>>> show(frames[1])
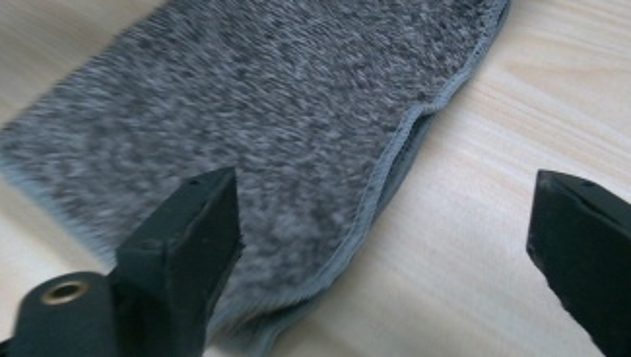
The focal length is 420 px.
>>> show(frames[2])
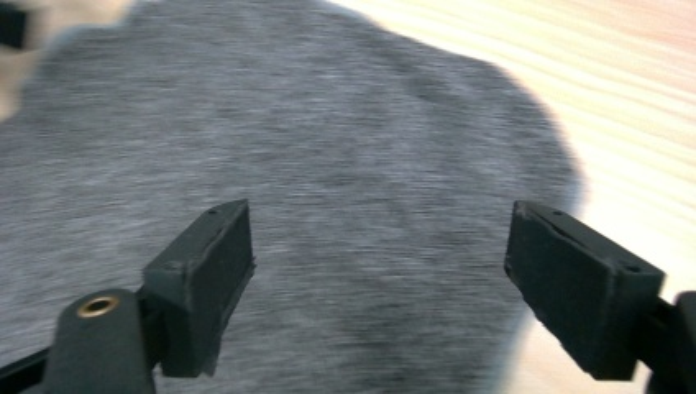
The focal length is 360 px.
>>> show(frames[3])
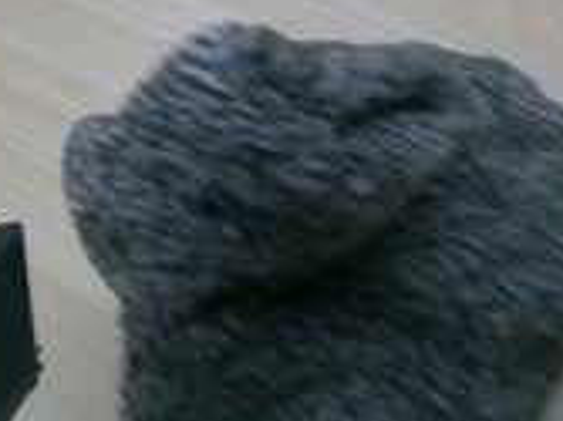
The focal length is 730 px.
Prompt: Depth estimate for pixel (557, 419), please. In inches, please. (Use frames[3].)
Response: around 6.3 in

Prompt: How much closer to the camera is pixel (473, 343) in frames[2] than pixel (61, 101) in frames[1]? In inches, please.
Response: 1.8 in

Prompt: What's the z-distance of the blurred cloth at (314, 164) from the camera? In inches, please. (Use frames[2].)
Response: around 7.0 in

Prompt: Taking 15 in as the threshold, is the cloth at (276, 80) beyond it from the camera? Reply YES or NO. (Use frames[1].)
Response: NO

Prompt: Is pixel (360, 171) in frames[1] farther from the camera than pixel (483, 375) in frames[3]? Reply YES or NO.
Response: YES

